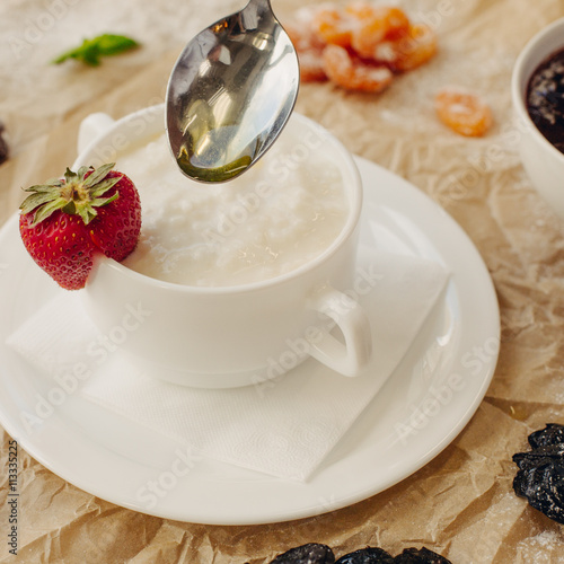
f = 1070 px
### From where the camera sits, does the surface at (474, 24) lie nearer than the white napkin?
no

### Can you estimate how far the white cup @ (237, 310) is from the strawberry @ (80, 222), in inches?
2.3 inches

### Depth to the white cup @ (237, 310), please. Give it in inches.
13.6 inches

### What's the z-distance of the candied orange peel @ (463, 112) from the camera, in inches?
21.0 inches

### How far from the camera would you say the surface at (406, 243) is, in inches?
17.2 inches

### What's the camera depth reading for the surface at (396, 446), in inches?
14.4 inches

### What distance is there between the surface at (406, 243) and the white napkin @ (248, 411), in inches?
4.2 inches

